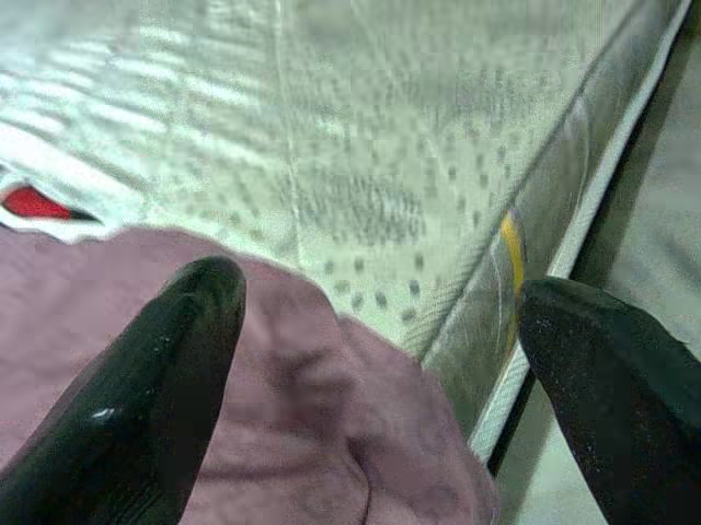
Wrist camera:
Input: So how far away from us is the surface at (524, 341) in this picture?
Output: 0.103m
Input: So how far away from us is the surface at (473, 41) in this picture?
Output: 0.417m
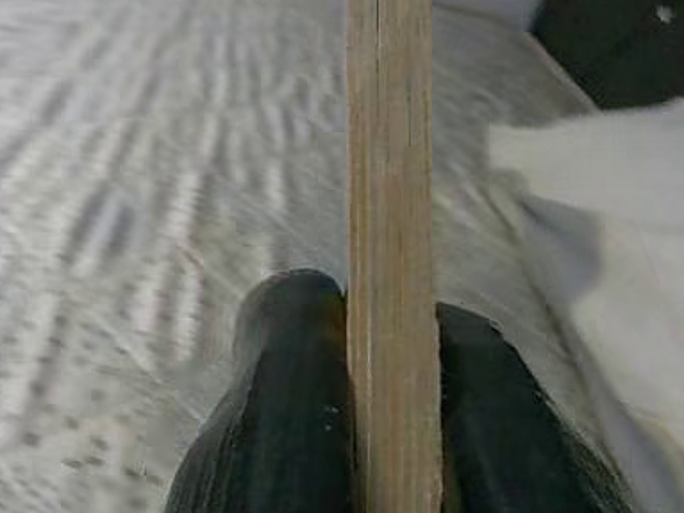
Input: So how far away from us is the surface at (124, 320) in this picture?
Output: 0.442m
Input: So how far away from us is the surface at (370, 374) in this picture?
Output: 0.067m
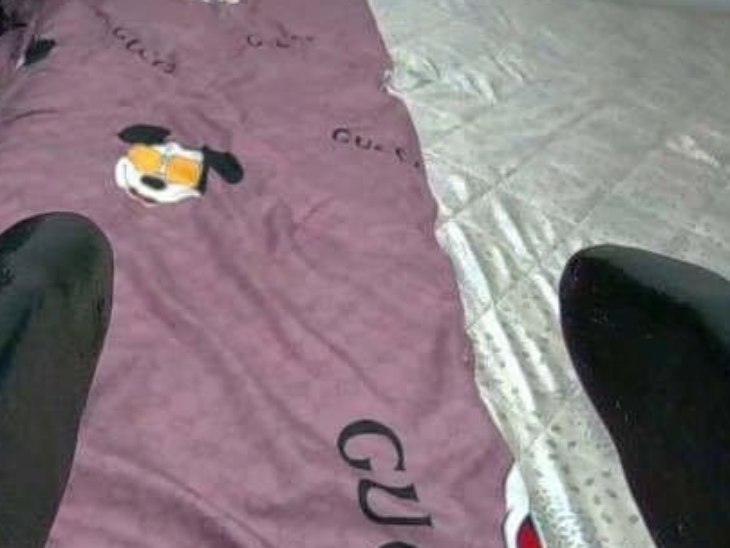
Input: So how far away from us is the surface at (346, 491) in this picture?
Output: 0.454m
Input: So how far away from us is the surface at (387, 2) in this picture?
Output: 1.189m
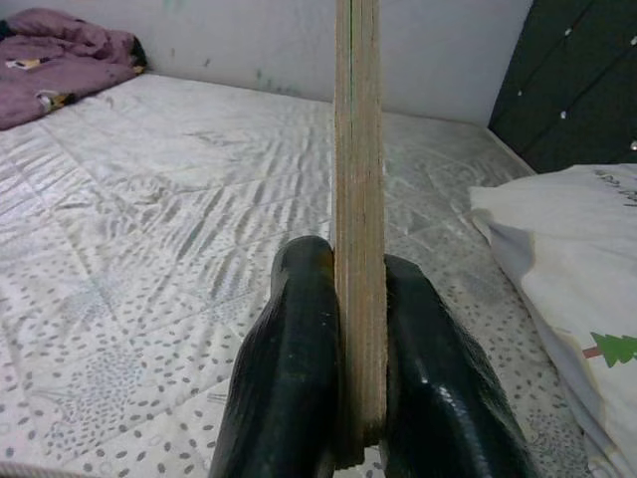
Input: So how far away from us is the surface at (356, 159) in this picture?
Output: 0.079m
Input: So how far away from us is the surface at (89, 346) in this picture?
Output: 0.427m
